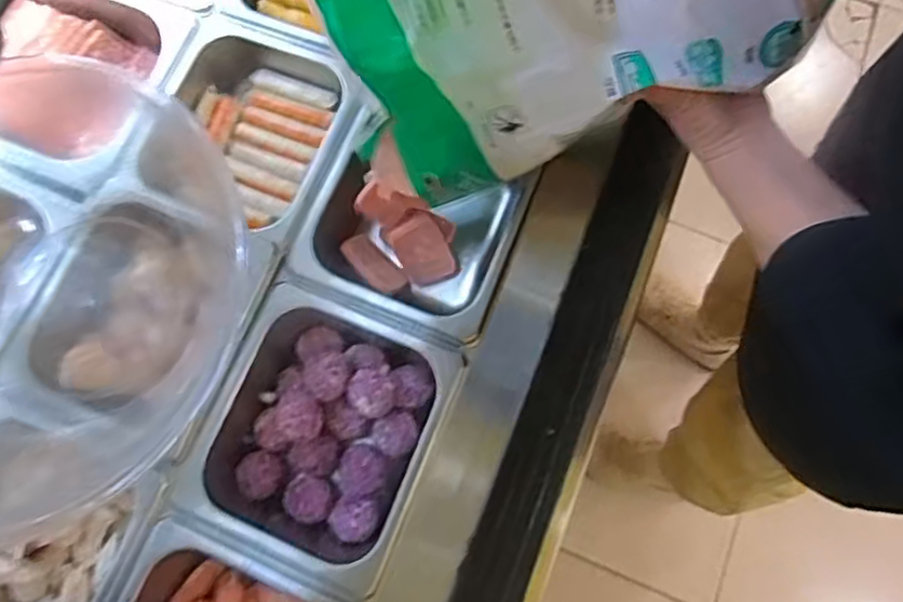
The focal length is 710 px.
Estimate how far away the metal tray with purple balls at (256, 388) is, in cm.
52.0
